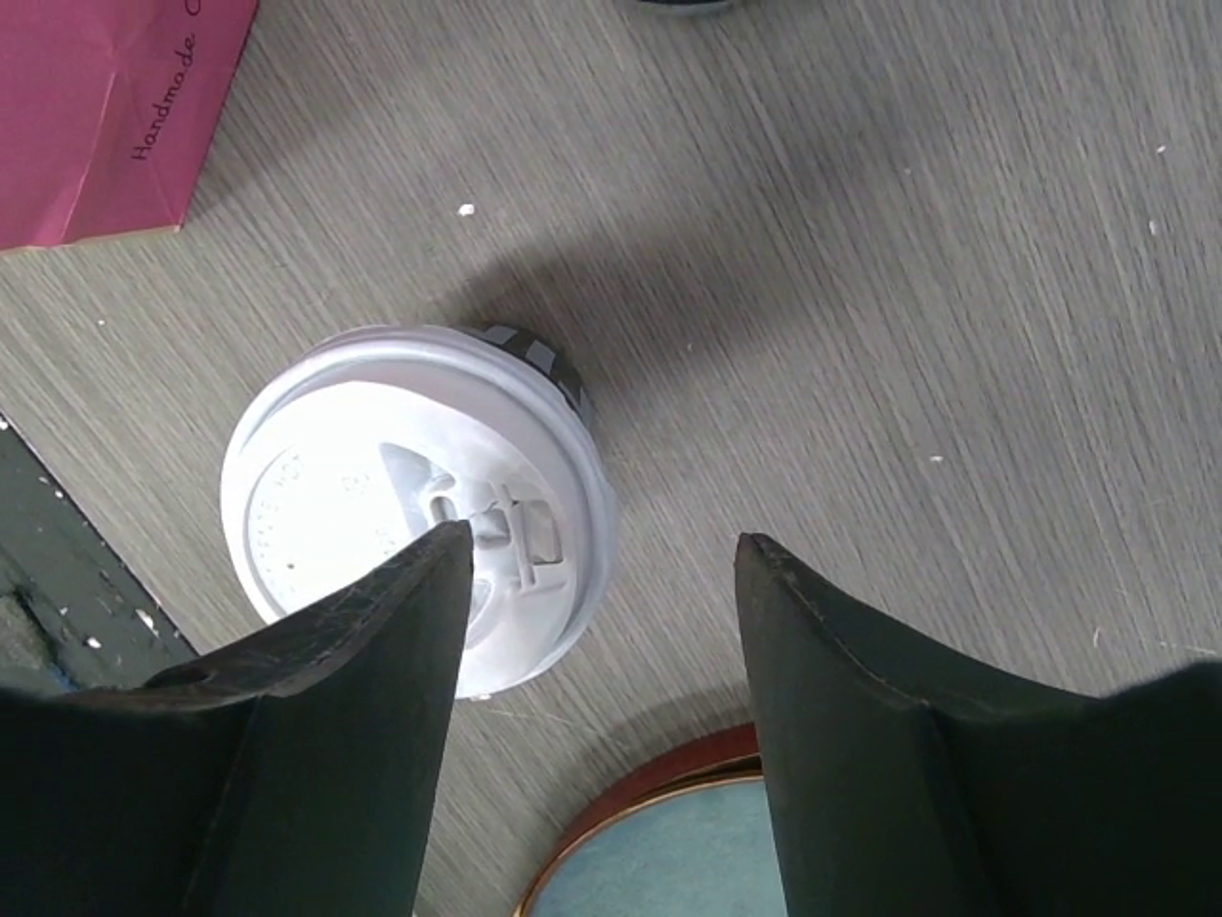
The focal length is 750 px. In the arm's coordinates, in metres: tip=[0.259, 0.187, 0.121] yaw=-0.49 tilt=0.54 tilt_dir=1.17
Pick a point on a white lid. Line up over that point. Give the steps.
White lid: at (396, 430)
Going straight down, the gripper lands at: (603, 527)
Error right in the picture ~ -0.041 m
Error up in the picture ~ 0.022 m
Picture right, in the arm's axes = (cos(yaw), sin(yaw)) = (cos(-0.49), sin(-0.49)) = (0.882, -0.471)
Picture up, in the arm's axes = (-sin(yaw), cos(yaw)) = (0.471, 0.882)
Move = error right * picture right + error up * picture up = -0.041 * (0.882, -0.471) + 0.022 * (0.471, 0.882) = (-0.026, 0.039) m
Target = tip + move = (0.259, 0.187) + (-0.026, 0.039) = (0.233, 0.226) m
Length of the move = sqrt((-0.026)**2 + 0.039**2) = 0.047 m
Lined up before the move (within 0.02 m)? 0.047 >= 0.02, so no
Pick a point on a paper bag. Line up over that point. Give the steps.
Paper bag: at (111, 85)
Going straight down, the gripper lands at: (603, 527)
Error right in the picture ~ -0.120 m
Error up in the picture ~ 0.091 m
Picture right, in the arm's axes = (cos(yaw), sin(yaw)) = (cos(-0.49), sin(-0.49)) = (0.882, -0.471)
Picture up, in the arm's axes = (-sin(yaw), cos(yaw)) = (0.471, 0.882)
Move = error right * picture right + error up * picture up = -0.120 * (0.882, -0.471) + 0.091 * (0.471, 0.882) = (-0.063, 0.137) m
Target = tip + move = (0.259, 0.187) + (-0.063, 0.137) = (0.196, 0.324) m
Length of the move = sqrt((-0.063)**2 + 0.137**2) = 0.151 m
Lined up before the move (within 0.02 m)? 0.151 >= 0.02, so no
